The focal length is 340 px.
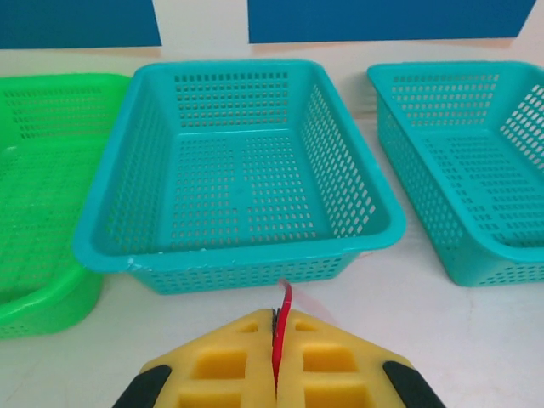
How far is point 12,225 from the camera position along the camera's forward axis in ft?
1.28

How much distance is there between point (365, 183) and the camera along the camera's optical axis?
1.049 feet

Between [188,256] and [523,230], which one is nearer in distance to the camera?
[188,256]

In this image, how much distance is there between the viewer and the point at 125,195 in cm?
32.2

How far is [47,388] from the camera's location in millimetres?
274

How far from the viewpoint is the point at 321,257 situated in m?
0.25

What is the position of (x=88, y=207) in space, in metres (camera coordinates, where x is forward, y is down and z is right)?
(0.270, 0.004, -0.149)

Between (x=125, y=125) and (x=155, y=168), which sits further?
(x=155, y=168)

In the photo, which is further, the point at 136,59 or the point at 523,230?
the point at 136,59

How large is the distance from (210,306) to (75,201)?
0.24 m

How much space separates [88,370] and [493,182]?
0.53 m

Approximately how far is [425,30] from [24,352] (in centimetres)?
62.4

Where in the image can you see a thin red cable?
(286, 297)

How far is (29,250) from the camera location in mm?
366

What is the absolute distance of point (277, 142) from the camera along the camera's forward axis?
514 millimetres

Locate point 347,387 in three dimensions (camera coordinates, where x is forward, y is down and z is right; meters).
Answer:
(0.059, 0.033, 0.013)

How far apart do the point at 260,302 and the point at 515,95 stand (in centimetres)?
49.2

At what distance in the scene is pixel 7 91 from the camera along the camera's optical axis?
0.46m
